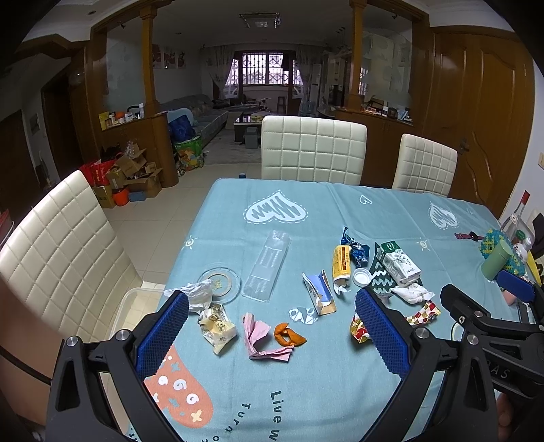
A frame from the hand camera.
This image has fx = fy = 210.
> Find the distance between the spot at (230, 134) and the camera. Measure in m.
3.82 m
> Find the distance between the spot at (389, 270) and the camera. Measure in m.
0.39 m
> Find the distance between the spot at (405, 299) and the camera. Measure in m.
0.34 m
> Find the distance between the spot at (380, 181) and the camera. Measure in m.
2.11 m
